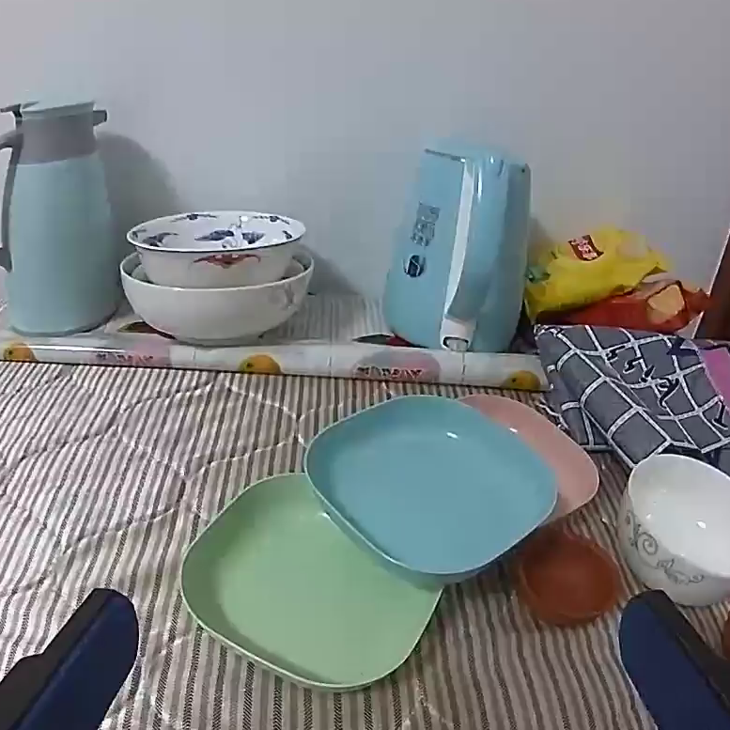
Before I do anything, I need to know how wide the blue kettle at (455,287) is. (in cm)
Maybe 12.9 cm.
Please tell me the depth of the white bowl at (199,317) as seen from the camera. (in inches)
It's 19.0 in away.
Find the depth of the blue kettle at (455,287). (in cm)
That's 51.1 cm.
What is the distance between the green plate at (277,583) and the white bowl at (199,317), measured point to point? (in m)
My estimate is 0.260 m.
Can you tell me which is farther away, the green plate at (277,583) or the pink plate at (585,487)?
It would be the pink plate.
